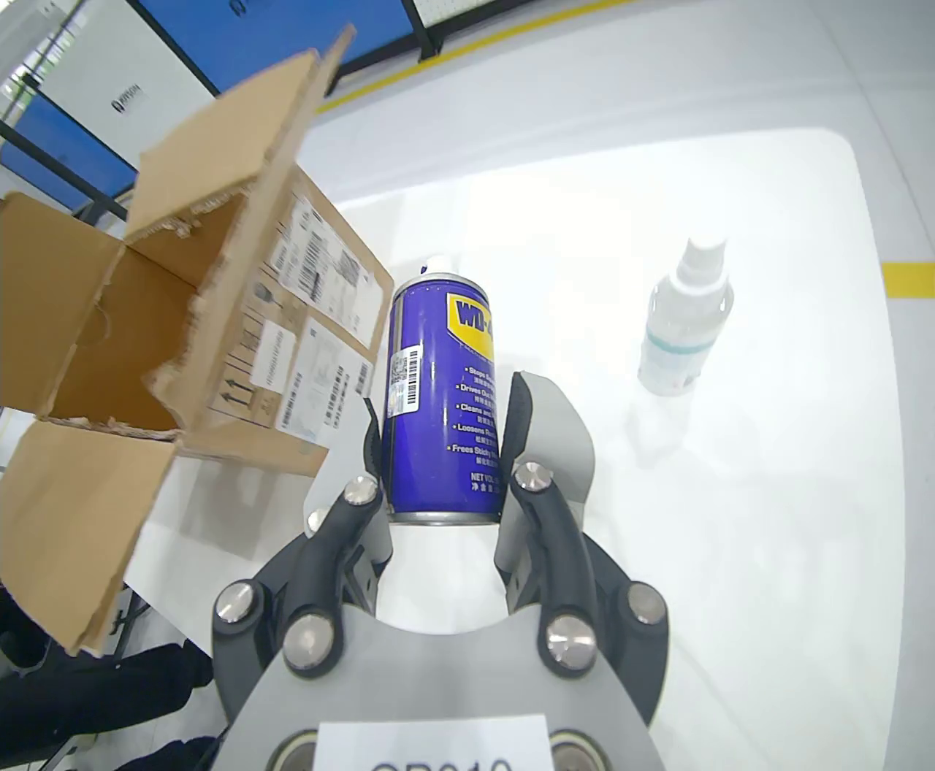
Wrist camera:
1. How long is the blue spray can in reality?
Approximately 81 millimeters.
2. How much is the width of the blue spray can?
Something like 35 millimeters.
